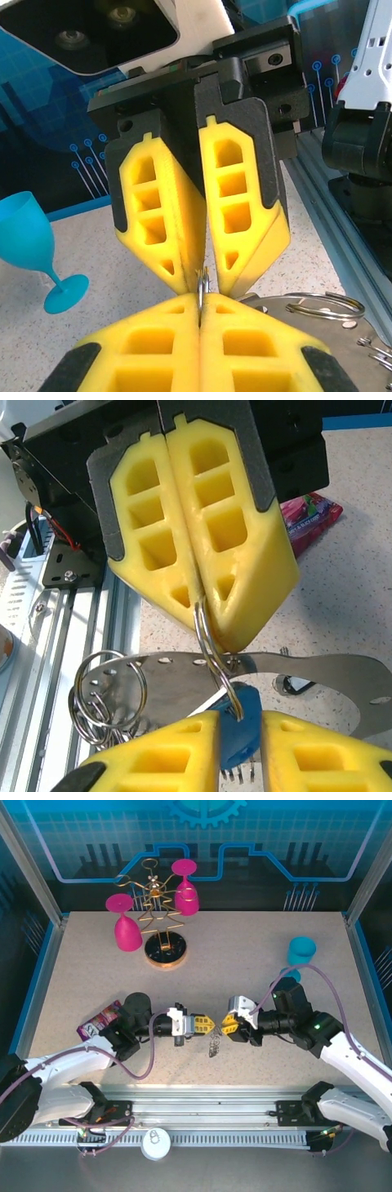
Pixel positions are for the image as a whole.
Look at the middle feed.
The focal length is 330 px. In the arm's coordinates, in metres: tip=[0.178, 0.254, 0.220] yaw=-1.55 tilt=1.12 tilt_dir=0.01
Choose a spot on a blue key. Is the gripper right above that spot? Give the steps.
Blue key: at (239, 738)
Going straight down, the gripper lands at: (240, 737)
Offset right in the picture ≈ 0.000 m
Offset up in the picture ≈ 0.001 m
Picture right, in the arm's axes = (cos(yaw), sin(yaw)) = (cos(-1.55), sin(-1.55)) = (0.021, -1.000)
Picture up, in the arm's axes = (-sin(yaw), cos(yaw)) = (1.000, 0.021)
Move = offset right × picture right + offset up × picture up = 0.000 × (0.021, -1.000) + 0.001 × (1.000, 0.021) = (0.001, 0.000) m
New position = tip + move = (0.178, 0.254) + (0.001, 0.000) = (0.179, 0.254) m
Distance to move = √(0.001² + 0.000²) = 0.001 m
Lined up (within 0.02 m)? 0.001 < 0.02, so yes
